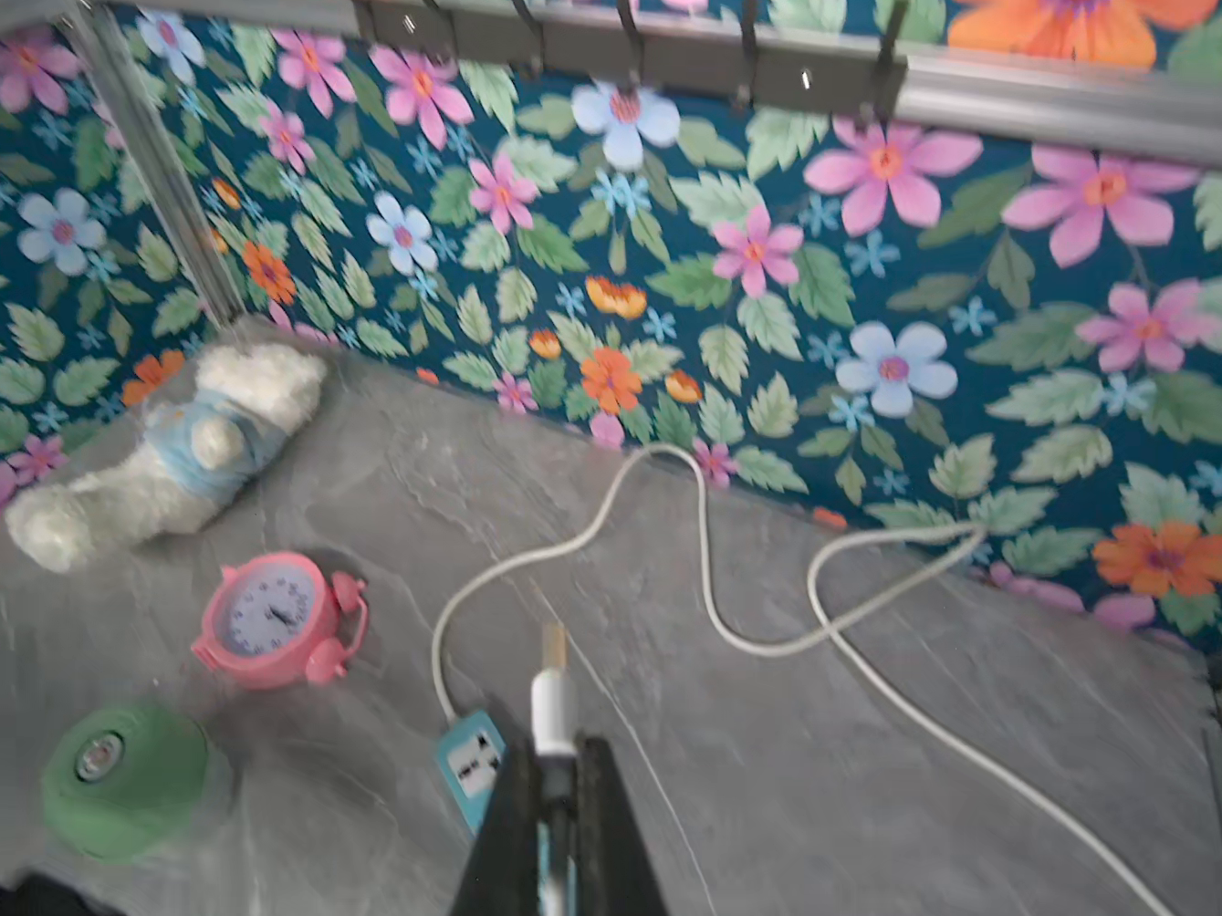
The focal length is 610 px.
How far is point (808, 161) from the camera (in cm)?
42.0
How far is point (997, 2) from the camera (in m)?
0.32
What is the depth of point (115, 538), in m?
0.55
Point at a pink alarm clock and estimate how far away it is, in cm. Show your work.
Position in the image: (271, 615)
Edges: (213, 596), (354, 653)
Apparent size = sqrt((354 - 213)^2 + (653 - 596)^2) = 152 px
True size: about 13.6 cm
Distance = focal length * true size / apparent size = 610 * 13.6 / 152 = 54.6 cm
